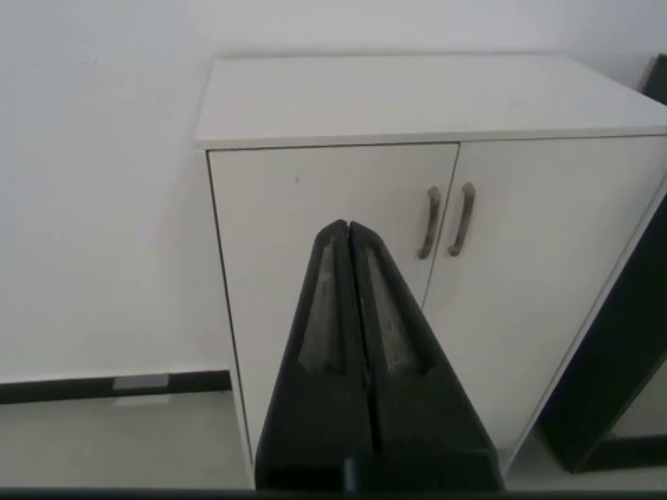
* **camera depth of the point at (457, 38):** 54.9 centimetres
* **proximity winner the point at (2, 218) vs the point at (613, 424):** The point at (2, 218)
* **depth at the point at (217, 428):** 83.1 centimetres
